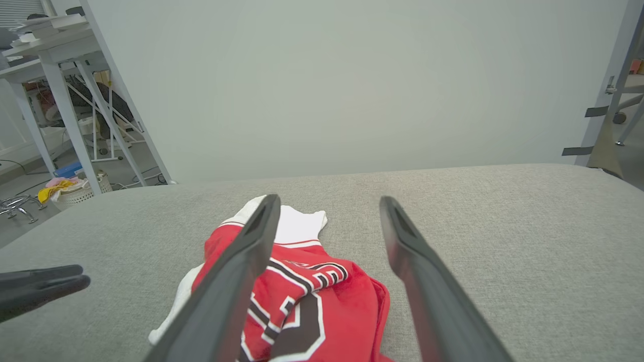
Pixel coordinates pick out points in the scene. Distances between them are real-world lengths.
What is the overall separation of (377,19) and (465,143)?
354 millimetres

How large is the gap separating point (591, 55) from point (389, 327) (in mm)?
669

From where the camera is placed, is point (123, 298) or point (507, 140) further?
point (507, 140)

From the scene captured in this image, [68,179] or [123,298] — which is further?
[68,179]

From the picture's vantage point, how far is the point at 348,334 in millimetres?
139

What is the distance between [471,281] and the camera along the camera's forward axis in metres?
0.224

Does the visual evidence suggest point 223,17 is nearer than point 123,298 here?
No

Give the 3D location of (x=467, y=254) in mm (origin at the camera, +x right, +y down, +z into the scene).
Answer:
(147, 74, 251)

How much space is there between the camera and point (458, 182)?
1.239 feet

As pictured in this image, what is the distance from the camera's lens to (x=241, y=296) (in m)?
0.068

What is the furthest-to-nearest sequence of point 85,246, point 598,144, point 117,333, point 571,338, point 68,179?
1. point 68,179
2. point 598,144
3. point 85,246
4. point 117,333
5. point 571,338

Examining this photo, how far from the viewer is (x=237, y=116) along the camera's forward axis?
67.9cm

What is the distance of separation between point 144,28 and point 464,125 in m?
0.824

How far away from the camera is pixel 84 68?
1110mm

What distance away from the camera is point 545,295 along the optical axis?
0.665 ft

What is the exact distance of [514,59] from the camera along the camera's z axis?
0.498 meters

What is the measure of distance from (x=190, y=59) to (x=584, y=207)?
81.1 cm

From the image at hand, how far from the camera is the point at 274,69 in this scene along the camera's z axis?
59.6 centimetres

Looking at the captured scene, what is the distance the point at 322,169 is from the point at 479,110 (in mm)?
410

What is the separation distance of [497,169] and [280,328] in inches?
16.66

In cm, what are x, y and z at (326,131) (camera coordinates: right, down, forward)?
(1.2, -13.2, 65.4)

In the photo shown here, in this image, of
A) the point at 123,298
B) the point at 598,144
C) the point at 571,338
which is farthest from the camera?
the point at 598,144

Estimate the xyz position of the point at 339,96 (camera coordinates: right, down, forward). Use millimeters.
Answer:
(43, -206, 602)
